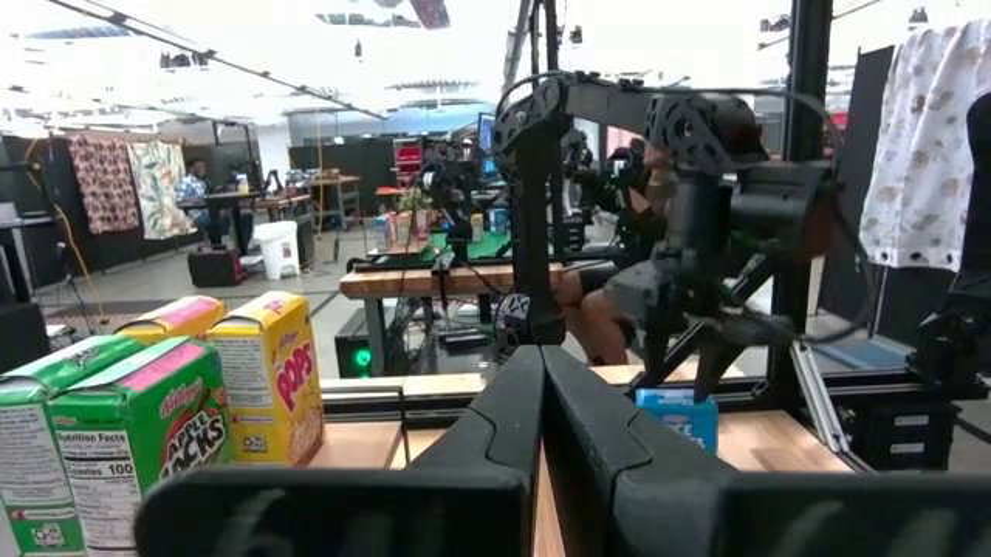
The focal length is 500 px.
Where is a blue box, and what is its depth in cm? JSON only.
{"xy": [686, 416], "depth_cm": 49.4}
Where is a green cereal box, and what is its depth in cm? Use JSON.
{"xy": [140, 418], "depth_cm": 24.0}
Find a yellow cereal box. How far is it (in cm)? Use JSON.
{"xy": [259, 338], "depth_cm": 32.8}
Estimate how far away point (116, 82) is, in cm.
470.0
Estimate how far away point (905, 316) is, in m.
2.911
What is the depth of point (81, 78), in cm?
457.9
